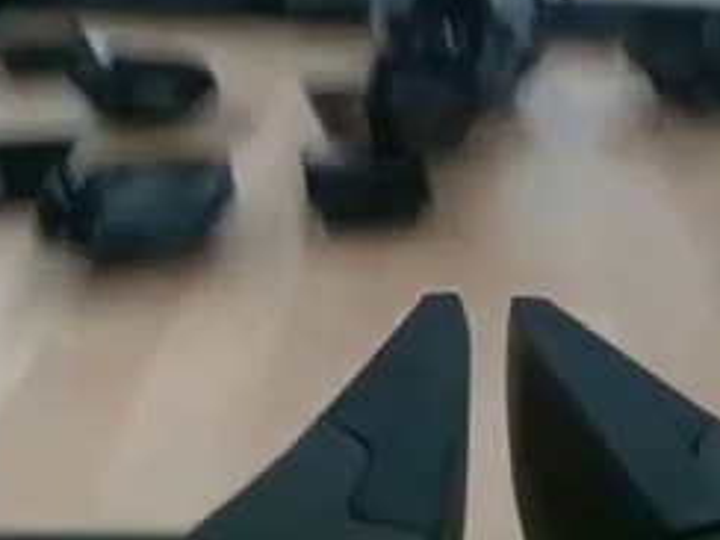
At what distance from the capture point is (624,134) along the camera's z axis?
57.7 centimetres

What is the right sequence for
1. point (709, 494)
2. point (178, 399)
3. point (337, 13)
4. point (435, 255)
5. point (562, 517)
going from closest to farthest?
point (709, 494) → point (562, 517) → point (178, 399) → point (435, 255) → point (337, 13)

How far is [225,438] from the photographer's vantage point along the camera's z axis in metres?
0.347

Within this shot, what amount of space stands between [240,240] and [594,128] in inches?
9.68

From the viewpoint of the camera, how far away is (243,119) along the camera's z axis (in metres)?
0.592

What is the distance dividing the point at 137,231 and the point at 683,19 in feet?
1.378

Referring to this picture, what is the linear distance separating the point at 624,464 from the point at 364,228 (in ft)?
1.346

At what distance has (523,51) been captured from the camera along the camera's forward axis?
0.593 m

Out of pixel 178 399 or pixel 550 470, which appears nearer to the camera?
pixel 550 470

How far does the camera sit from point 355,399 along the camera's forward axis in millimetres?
81

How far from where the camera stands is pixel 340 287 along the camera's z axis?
43.1 centimetres

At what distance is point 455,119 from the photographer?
535mm

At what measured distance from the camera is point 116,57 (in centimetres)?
61.2

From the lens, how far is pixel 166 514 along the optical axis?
318mm

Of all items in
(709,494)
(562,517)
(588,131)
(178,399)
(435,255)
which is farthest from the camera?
(588,131)

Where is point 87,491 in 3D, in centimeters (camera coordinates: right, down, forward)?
(-9.0, 7.3, 32.6)

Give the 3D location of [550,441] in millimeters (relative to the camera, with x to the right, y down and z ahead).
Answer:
(17, 15, 88)

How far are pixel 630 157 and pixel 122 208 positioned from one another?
11.28 inches

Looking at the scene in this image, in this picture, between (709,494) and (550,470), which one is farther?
(550,470)

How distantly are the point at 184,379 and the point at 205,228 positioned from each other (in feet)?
0.328

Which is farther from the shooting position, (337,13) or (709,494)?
(337,13)

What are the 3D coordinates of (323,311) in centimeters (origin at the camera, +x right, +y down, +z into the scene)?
(-1.5, 1.7, 41.4)

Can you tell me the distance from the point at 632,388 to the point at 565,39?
67.3 cm
